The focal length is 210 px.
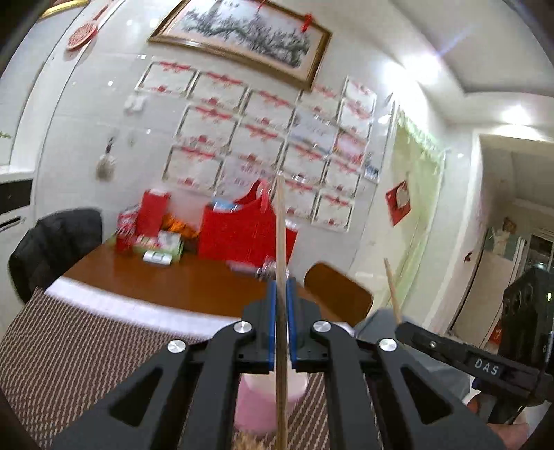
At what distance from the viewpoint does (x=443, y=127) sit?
1.576 metres

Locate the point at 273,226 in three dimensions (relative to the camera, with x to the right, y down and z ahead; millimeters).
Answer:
(-20, -19, 899)

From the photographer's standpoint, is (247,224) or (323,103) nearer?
(247,224)

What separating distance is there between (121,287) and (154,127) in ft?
2.476

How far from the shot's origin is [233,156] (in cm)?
97.1

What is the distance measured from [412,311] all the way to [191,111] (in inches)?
96.91

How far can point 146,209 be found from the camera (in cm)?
74.6

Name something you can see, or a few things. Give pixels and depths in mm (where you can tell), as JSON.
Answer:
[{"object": "gift bag", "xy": [239, 235], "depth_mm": 865}, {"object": "woven mat", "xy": [69, 346]}, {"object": "counter", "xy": [180, 277], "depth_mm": 605}, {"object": "chopstick", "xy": [280, 235], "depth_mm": 145}, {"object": "chair", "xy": [337, 290], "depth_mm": 921}, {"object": "cup", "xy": [262, 397], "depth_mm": 184}]

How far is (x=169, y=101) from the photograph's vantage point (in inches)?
30.67

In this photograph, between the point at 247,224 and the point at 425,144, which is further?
the point at 425,144

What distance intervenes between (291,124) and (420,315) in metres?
2.070

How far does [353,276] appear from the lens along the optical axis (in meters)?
1.539

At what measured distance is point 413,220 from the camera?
69.80 inches

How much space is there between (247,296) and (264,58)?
1.154 m

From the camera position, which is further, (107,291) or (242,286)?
(242,286)

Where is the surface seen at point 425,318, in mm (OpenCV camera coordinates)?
(1463, 867, 1617)

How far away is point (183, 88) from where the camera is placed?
78.4 cm

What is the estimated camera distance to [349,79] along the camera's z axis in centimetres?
107.8
